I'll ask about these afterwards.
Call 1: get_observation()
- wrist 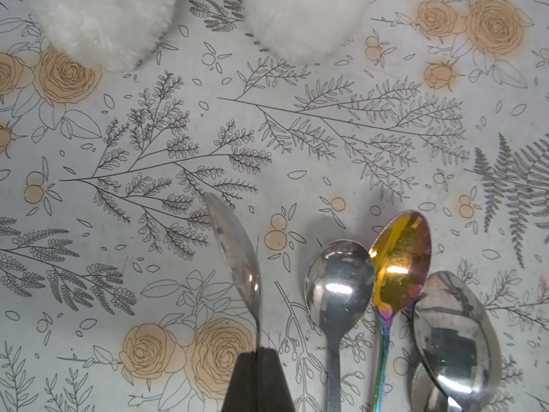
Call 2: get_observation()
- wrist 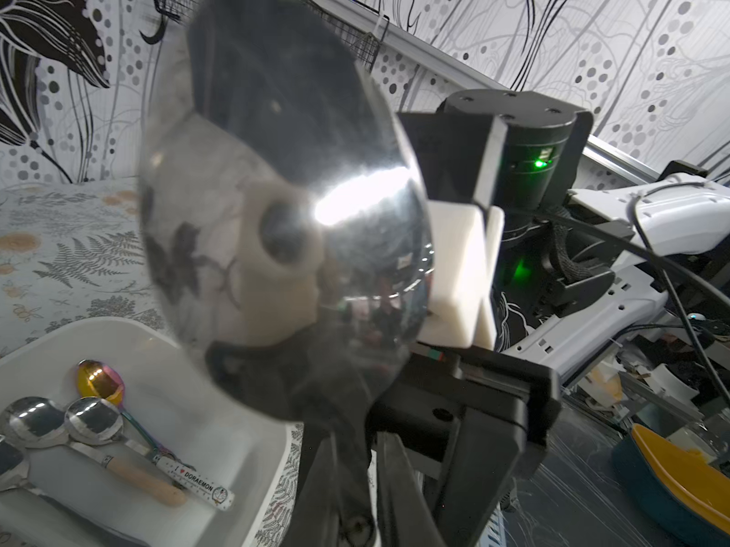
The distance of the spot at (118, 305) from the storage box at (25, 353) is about 153 millimeters.
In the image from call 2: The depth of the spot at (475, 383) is 119 millimeters.
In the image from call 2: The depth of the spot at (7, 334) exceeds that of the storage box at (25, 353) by 59 millimeters.
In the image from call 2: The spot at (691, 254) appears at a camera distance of 315 millimeters.
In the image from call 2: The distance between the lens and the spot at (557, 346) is 373 millimeters.
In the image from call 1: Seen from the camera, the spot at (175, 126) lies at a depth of 152 millimeters.
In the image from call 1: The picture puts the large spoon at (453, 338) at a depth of 147 millimeters.
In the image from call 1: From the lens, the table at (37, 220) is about 134 millimeters away.
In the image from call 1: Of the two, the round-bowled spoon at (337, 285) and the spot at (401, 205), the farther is the spot at (401, 205).
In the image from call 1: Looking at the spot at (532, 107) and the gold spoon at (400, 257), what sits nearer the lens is the gold spoon at (400, 257).
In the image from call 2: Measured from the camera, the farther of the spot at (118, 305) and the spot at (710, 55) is the spot at (710, 55).
